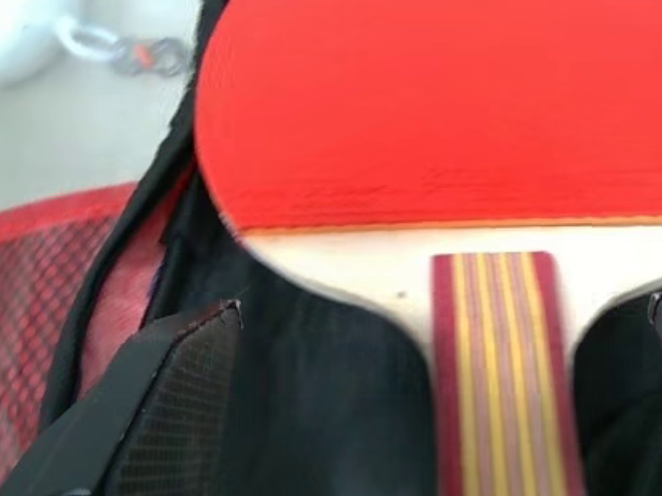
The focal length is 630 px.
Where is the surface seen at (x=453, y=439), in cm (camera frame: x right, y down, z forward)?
(2.2, 3.5, 11.2)

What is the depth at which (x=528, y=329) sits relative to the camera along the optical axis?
0.398ft

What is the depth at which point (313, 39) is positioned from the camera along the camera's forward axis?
17.0 cm

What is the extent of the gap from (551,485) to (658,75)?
102 millimetres

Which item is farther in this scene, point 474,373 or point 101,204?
point 101,204

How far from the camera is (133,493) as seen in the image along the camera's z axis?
6.5 cm

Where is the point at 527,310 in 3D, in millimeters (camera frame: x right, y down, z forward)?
(39, 13, 123)

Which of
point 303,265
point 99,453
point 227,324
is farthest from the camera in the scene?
point 303,265

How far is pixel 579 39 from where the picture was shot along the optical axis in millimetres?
157

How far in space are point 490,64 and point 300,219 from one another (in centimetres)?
6.3

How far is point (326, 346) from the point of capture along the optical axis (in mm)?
160

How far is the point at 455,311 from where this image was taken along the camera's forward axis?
127 millimetres

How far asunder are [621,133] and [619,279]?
39 mm

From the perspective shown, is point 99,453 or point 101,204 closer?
point 99,453

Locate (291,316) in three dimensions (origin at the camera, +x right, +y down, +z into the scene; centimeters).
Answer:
(-1.0, 1.8, 16.5)

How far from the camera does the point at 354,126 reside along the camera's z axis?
15.5cm

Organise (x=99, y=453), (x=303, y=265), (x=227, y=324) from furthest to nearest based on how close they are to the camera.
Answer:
1. (x=303, y=265)
2. (x=227, y=324)
3. (x=99, y=453)

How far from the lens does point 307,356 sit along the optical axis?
0.160m

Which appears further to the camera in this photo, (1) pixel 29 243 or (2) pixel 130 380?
(1) pixel 29 243

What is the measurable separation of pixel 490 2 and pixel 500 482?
0.124m

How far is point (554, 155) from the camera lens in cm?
14.2

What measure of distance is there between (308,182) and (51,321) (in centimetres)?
7.7

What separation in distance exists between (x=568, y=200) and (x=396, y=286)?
0.043 m
